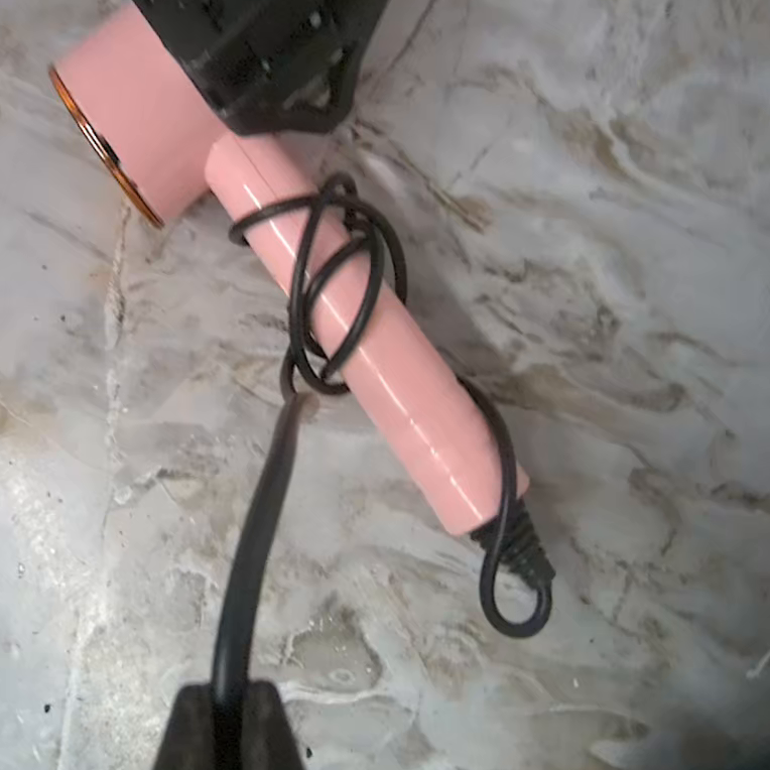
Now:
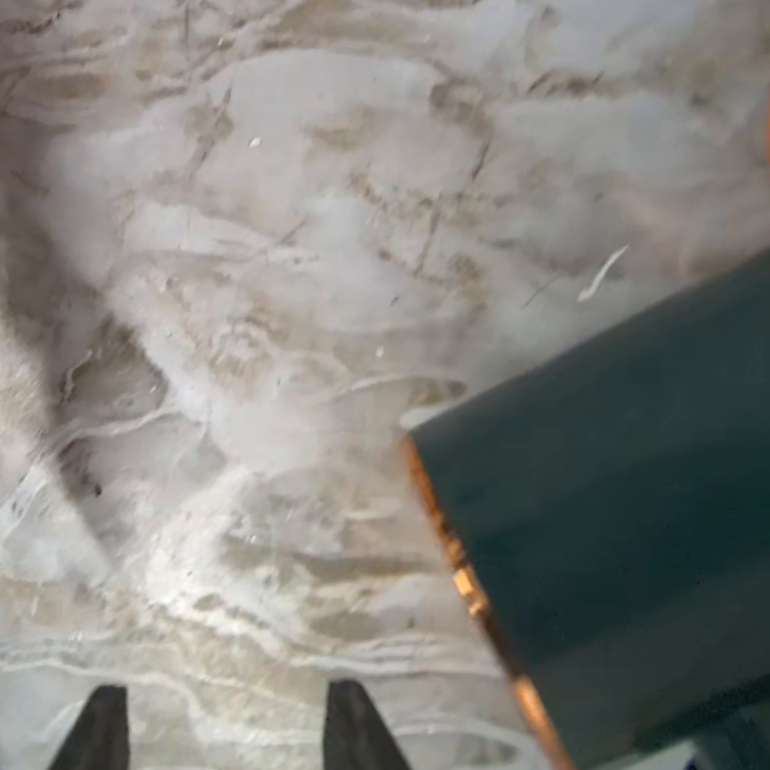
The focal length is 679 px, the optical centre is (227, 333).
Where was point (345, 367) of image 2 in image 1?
[545, 689]
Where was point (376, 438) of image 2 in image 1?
[568, 759]
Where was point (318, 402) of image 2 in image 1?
[520, 715]
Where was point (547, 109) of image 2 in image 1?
[725, 512]
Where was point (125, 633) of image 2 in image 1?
out of view
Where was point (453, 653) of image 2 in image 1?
out of view
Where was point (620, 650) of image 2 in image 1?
out of view
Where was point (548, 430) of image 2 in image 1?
out of view
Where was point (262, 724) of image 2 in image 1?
out of view
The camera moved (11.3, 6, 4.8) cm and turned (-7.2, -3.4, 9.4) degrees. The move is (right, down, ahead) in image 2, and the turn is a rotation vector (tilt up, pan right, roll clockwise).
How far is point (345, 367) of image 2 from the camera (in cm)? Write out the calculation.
Match in image 1: (545, 689)
Lens distortion: small, but non-square pixels can throw off triangulation
Depth by eye ≈ 20.9 cm
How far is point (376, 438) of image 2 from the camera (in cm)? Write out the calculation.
Match in image 1: (568, 759)
Lens distortion: small, but non-square pixels can throw off triangulation
Depth by eye ≈ 20.5 cm
